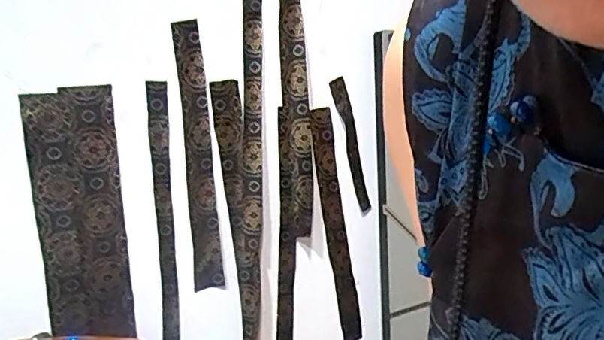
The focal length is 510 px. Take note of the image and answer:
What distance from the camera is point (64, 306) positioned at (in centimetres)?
72.9

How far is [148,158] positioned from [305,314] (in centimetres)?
41.0

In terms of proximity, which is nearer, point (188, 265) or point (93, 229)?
point (93, 229)

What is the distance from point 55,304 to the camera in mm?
729

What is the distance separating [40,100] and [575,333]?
68.8 cm

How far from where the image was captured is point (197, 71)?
78.3 centimetres

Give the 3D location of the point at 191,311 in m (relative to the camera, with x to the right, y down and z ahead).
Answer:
(-0.179, 0.228, 0.826)

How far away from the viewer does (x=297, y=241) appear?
90.5 cm

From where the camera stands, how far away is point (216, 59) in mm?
795

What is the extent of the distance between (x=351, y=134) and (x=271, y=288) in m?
0.311

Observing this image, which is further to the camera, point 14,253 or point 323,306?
point 14,253

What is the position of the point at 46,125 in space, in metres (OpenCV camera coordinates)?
(-0.344, -0.059, 0.686)

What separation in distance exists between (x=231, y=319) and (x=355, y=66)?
19.35 inches

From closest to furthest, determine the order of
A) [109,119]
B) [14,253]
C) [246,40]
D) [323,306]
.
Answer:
1. [109,119]
2. [246,40]
3. [323,306]
4. [14,253]

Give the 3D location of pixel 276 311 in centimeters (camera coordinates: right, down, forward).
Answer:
(-4.6, 25.2, 90.7)

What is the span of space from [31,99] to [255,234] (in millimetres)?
385

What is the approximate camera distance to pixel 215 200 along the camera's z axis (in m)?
0.825

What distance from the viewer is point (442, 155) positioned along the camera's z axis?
253 millimetres

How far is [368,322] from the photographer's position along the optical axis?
1016 mm

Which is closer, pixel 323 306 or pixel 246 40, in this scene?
pixel 246 40

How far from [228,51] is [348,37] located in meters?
0.226

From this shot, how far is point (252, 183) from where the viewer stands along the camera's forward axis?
83.4 centimetres

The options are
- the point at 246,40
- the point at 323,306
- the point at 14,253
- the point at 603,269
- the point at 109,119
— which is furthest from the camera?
the point at 14,253
